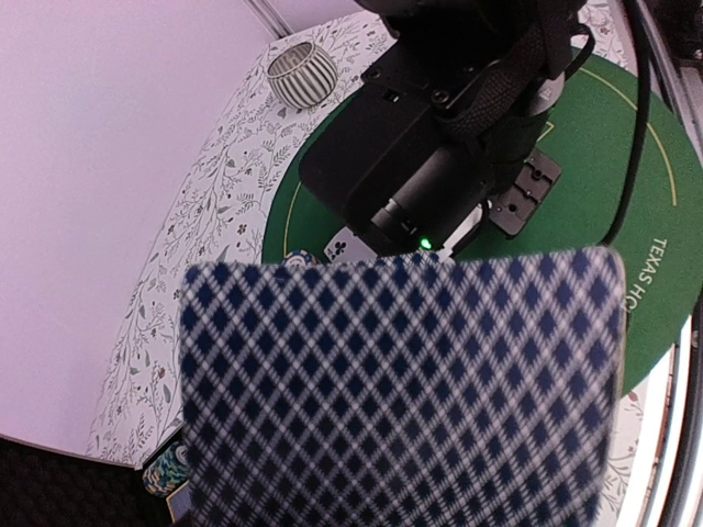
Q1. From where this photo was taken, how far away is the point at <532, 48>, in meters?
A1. 0.101 m

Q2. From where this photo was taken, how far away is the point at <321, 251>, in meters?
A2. 0.400 m

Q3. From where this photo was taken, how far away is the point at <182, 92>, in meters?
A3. 0.620 m

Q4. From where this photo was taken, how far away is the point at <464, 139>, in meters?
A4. 0.126 m

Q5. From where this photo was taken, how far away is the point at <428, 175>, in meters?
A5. 0.133 m

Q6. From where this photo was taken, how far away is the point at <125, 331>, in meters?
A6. 0.545 m

